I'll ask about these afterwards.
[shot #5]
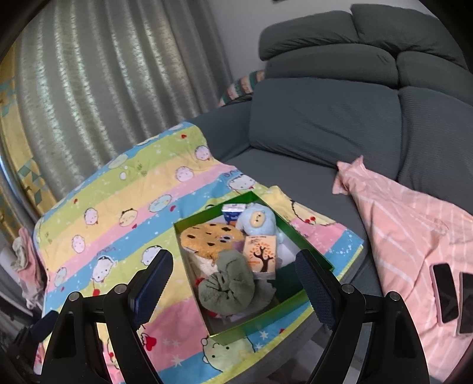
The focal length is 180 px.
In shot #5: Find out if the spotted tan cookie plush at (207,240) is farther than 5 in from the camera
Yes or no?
Yes.

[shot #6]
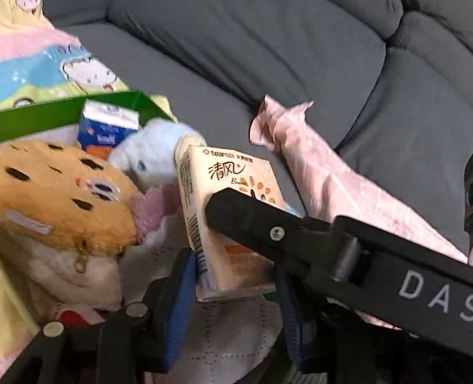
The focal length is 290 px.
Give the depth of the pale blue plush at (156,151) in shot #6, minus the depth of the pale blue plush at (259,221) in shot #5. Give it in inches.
-4.4 in.

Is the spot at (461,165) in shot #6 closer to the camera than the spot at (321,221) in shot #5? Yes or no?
No.

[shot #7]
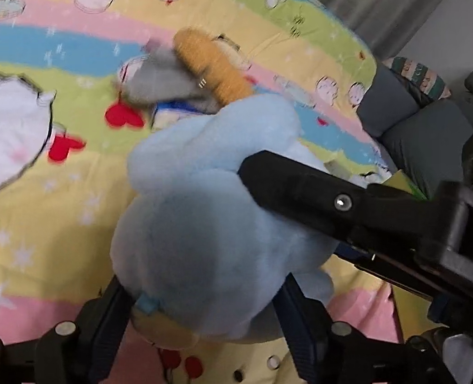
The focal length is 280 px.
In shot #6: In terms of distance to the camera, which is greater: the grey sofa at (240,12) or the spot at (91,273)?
The grey sofa at (240,12).

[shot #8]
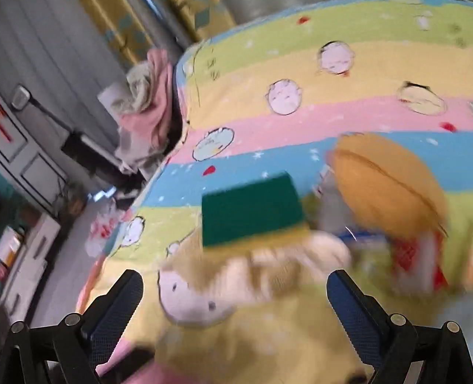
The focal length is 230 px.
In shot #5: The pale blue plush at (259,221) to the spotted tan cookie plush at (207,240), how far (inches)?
3.8 in.

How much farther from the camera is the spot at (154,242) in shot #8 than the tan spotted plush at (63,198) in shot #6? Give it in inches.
8.4 in.

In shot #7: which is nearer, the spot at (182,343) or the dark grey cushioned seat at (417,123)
The spot at (182,343).

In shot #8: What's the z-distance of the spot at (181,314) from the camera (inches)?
9.2 in.

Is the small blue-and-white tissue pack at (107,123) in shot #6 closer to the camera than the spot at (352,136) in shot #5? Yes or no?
Yes.

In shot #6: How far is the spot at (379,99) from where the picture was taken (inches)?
23.3 in.

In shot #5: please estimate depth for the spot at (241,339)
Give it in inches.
9.1 in.

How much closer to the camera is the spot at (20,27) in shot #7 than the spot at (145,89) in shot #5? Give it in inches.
25.5 in.

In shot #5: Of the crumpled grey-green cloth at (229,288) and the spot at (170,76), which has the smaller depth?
The crumpled grey-green cloth at (229,288).

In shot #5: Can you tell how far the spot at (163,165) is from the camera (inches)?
27.7 in.

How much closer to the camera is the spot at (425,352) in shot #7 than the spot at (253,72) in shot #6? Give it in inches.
19.4 in.

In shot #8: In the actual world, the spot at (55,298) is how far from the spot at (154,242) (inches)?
61.9 in.

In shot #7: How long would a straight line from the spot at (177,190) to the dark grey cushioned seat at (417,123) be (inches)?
39.0 in.

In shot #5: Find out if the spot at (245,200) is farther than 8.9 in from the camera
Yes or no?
Yes.

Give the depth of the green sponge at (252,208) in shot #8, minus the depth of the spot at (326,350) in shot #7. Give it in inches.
4.9 in.

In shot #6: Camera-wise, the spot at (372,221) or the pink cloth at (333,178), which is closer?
The pink cloth at (333,178).

